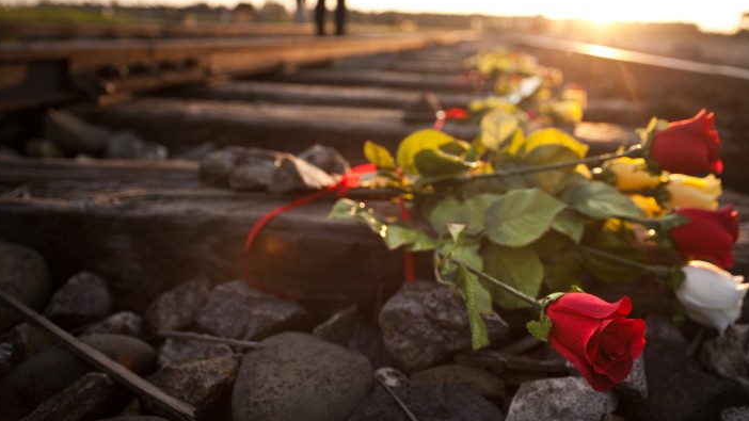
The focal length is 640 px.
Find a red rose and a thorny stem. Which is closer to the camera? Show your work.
Red rose: pixel (596, 337), depth: about 38.9 cm
Thorny stem: pixel (497, 282), depth: about 45.7 cm
Comparison: 38.9 < 45.7
Closer: red rose
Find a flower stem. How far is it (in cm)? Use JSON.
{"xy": [626, 261], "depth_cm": 58.4}
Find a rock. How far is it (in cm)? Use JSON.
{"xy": [429, 325], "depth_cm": 56.6}
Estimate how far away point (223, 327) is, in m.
0.602
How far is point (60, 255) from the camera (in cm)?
67.4
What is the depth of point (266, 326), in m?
0.599
